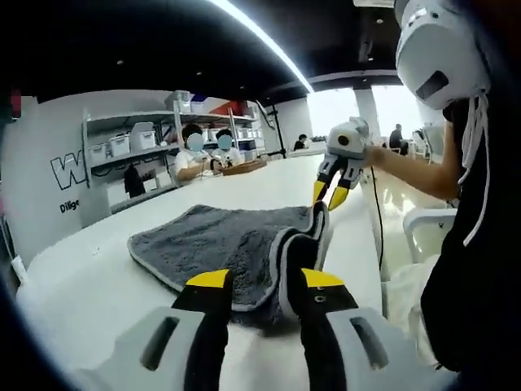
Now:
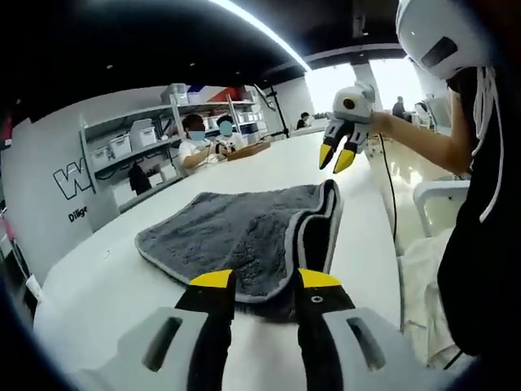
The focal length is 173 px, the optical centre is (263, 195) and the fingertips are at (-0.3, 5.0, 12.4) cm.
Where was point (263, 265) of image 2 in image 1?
[252, 277]
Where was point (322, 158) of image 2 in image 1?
[316, 194]
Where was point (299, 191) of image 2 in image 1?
[290, 212]
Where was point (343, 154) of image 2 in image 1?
[337, 191]
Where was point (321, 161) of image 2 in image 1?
[316, 197]
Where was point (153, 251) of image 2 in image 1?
[145, 255]
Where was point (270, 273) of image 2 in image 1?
[258, 283]
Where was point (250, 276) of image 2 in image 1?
[241, 287]
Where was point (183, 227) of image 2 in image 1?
[176, 236]
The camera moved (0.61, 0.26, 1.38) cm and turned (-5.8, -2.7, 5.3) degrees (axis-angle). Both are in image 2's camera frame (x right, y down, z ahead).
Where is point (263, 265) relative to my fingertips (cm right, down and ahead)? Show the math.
In image 1: (252, 277)
Lens distortion: small
With the camera's turn undone = (252, 277) rotated by (5.8, 2.7, -5.3) degrees = (267, 257)
Disparity in y = 257 - 265 = -8 px, too small to triangulate
Depth by eye ~ 15.9 cm
Right of the camera ~ -0.1 cm
Down from the camera ~ 6.8 cm
From the fingertips = (right, down, depth) - fingertips = (-0.1, 6.8, 15.9) - (-0.3, 5.0, 12.4) = (0.2, 1.8, 3.5) cm
If I closed now, would that point be between the fingertips? no
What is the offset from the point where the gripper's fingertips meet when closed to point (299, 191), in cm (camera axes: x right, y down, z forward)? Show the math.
In image 1: (290, 212)
Lens distortion: small
With the camera's turn undone = (290, 212) rotated by (5.8, 2.7, -5.3) degrees = (299, 192)
Disparity in y = 192 - 191 = 1 px, too small to triangulate
Depth by eye ~ 28.5 cm
Right of the camera = (x - centre x) * depth / focal length = (299 - 263) * 28.5 / 173 = 5.9 cm
Down from the camera = (y - centre y) * depth / focal length = (191 - 195) * 28.5 / 173 = -0.7 cm
From the fingertips = (right, down, depth) - fingertips = (5.9, -0.7, 28.5) - (-0.3, 5.0, 12.4) = (6.2, -5.7, 16.1) cm
If I closed now, would that point be between the fingertips? no
